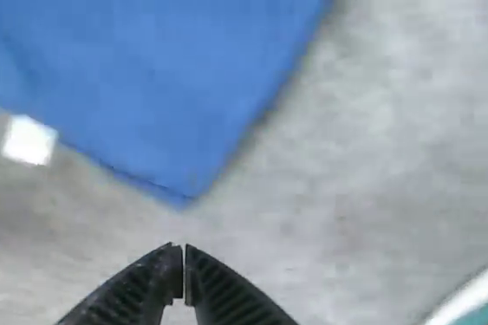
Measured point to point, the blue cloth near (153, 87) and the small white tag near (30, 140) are 0.064 m apart.
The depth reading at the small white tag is 0.182 m.
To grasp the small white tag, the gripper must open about 0.022 m.
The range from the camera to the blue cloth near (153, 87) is 0.169 m.
